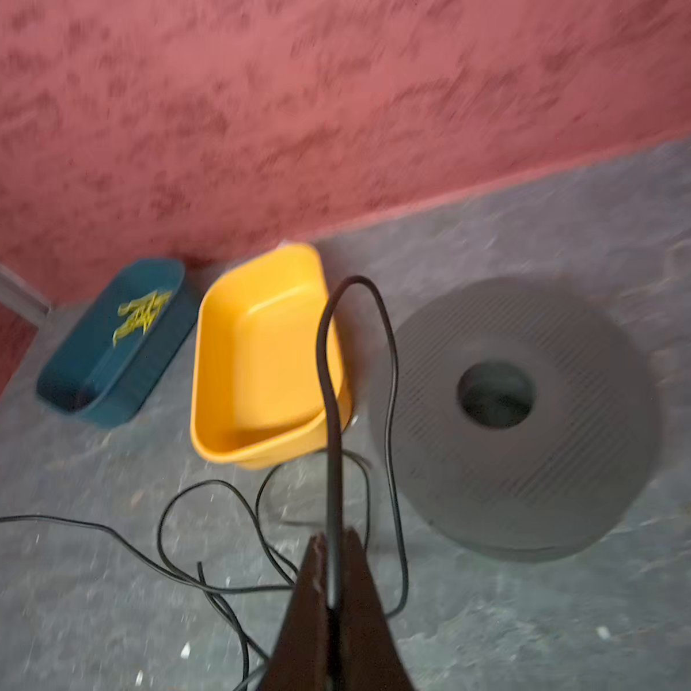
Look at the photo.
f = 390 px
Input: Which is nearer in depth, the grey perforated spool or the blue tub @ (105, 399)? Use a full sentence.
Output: Between the grey perforated spool and the blue tub @ (105, 399), the one closer to the camera is the grey perforated spool.
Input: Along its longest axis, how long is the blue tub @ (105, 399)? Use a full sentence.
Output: At its longest, the blue tub @ (105, 399) measures roughly 10.1 in.
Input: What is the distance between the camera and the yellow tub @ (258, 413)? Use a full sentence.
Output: The yellow tub @ (258, 413) lies at roughly 17.8 in from the camera.
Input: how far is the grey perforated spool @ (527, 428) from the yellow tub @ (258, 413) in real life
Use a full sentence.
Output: The grey perforated spool @ (527, 428) lies at a distance from the yellow tub @ (258, 413) of about 11.2 in.
